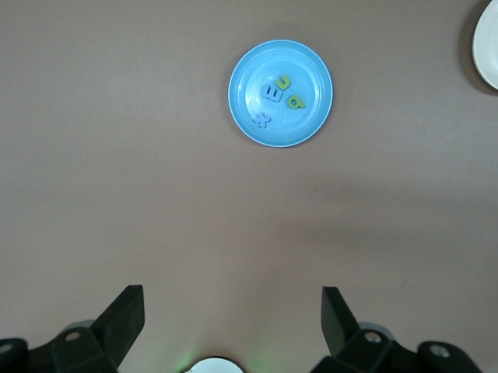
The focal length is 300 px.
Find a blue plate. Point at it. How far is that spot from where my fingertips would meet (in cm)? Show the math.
Where the fingertips would meet: pixel (232, 303), depth ~ 16.4 cm
Blue plate: pixel (281, 91), depth ~ 59.0 cm
Ahead = object depth - fingertip depth = 59.0 - 16.4 = 42.6 cm
Right of the fingertips ~ 6.9 cm
Down from the fingertips ~ -25.5 cm
Straight-line distance = sqrt(ahead**2 + right**2 + down**2) = sqrt(42.6**2 + 6.9**2 + (-25.5)**2) = 50.1 cm
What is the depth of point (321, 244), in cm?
65.3
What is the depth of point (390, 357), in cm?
9.7
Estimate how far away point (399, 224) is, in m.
0.639
